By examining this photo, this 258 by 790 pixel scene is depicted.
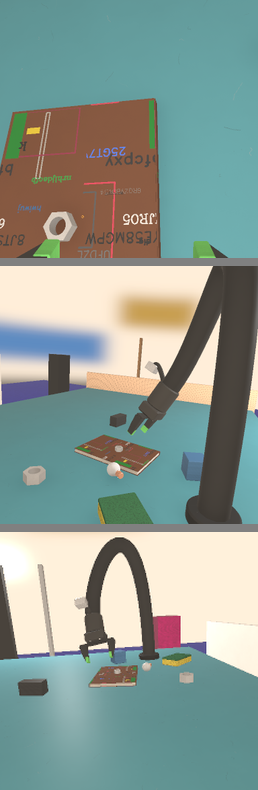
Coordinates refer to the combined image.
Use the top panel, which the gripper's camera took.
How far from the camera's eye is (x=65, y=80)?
29.9 cm

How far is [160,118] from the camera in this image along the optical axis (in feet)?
0.84

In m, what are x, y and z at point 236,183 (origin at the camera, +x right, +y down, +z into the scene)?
(0.081, 0.041, 0.219)

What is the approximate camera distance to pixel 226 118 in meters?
0.24

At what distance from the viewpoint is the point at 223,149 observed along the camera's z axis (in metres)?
0.23

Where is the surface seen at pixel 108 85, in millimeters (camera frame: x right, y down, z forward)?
(-19, -42, 284)

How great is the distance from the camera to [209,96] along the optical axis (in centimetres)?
25.4

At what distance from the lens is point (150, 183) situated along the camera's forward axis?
0.22m

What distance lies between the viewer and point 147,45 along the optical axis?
0.962ft

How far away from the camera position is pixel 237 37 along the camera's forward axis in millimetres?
272
